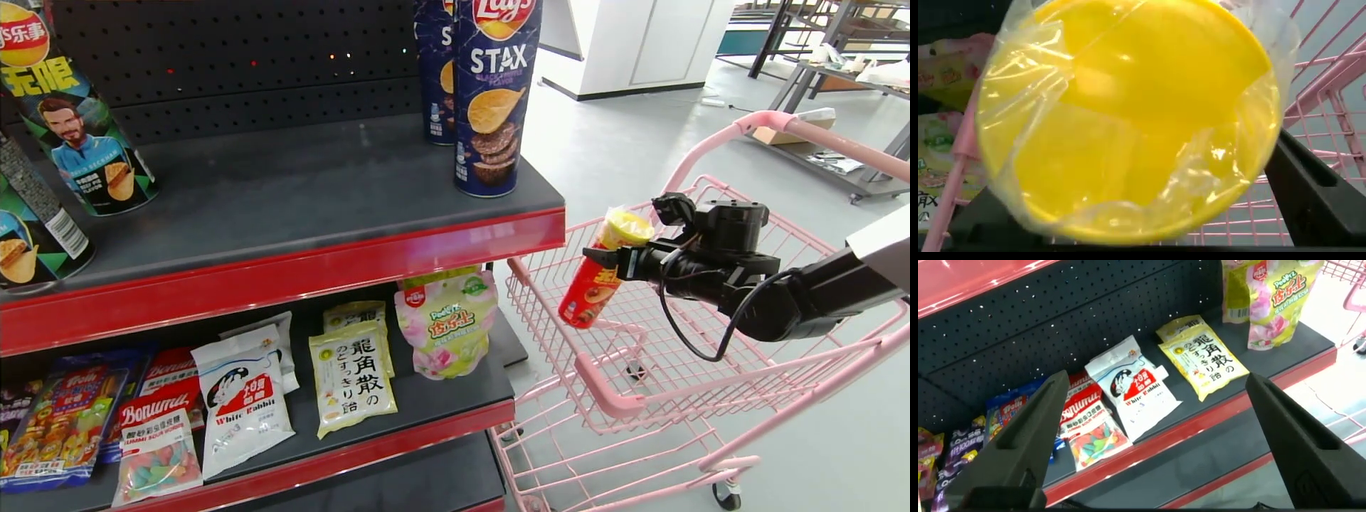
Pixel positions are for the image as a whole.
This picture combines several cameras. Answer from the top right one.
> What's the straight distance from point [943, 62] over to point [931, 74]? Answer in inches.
1.0 in.
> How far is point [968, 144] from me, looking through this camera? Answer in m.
0.178 m.
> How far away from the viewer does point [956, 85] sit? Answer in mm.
288 mm.
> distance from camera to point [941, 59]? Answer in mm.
275 mm.
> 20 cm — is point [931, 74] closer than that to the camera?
Nope.
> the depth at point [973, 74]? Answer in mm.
282 mm.
